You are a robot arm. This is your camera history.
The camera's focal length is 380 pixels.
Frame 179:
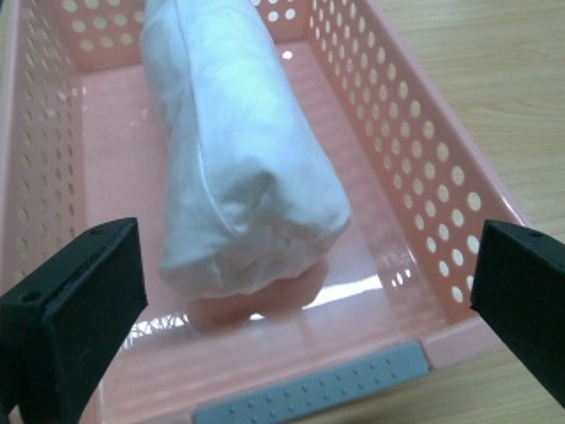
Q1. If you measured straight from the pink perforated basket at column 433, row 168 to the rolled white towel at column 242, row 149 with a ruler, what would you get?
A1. 0.111 meters

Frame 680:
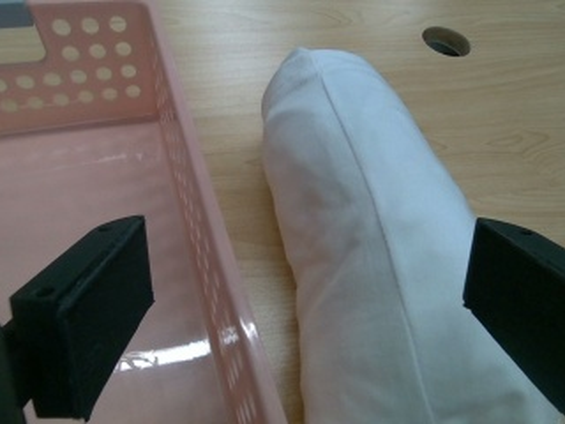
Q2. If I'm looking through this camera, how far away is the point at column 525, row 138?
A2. 0.324 meters

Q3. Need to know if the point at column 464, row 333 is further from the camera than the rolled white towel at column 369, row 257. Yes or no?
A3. no

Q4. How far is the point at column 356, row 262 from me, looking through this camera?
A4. 0.145 meters

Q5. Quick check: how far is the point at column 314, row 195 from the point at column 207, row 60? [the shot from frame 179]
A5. 0.084 meters

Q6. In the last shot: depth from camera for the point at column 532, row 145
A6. 0.319 meters

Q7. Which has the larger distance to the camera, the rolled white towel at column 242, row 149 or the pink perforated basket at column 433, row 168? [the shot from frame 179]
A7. the pink perforated basket

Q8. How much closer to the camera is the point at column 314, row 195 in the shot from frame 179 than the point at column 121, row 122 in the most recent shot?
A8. 0.103 meters

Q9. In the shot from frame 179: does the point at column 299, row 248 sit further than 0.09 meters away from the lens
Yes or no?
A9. yes

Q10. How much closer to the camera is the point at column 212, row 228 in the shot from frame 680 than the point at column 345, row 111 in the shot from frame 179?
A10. 0.155 meters

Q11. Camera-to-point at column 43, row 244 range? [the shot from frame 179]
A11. 0.180 meters

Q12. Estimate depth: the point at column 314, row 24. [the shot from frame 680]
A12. 0.377 meters

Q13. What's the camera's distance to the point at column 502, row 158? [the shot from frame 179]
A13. 0.289 meters

